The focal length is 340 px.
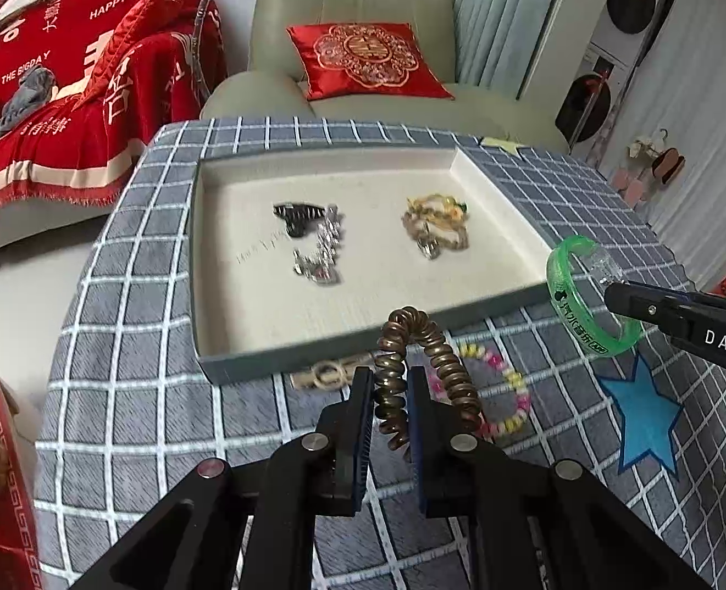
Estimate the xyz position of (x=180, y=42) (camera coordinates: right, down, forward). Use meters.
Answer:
(-0.479, -0.628, 0.584)

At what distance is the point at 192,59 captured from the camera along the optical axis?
2.023ft

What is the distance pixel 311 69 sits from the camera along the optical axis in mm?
784

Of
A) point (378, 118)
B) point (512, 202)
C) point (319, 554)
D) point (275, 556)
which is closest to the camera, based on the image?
point (275, 556)

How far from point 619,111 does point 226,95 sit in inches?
98.04

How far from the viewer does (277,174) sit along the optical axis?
12.43 inches

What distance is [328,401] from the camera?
0.192 metres

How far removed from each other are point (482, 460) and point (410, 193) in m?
0.301

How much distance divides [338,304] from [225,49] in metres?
1.556

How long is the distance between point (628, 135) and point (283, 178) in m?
2.509

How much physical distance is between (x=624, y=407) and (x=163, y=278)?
1.262 feet

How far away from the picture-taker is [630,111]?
5.070 feet

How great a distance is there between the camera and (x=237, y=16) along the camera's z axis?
1042 mm

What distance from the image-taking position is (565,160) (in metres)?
0.518

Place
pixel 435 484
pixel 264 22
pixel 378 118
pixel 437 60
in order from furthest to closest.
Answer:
pixel 437 60, pixel 264 22, pixel 378 118, pixel 435 484

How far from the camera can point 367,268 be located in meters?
0.258

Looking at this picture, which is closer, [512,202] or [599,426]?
[599,426]

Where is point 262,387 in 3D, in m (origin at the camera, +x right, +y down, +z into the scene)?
(-0.060, 0.055, 0.191)

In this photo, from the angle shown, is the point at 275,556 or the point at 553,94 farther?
the point at 553,94

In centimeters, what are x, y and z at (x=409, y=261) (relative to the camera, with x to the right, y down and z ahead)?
(3.7, -2.7, 27.0)

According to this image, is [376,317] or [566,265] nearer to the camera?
[566,265]

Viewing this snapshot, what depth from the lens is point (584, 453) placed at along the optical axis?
183mm

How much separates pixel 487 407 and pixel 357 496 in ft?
0.524
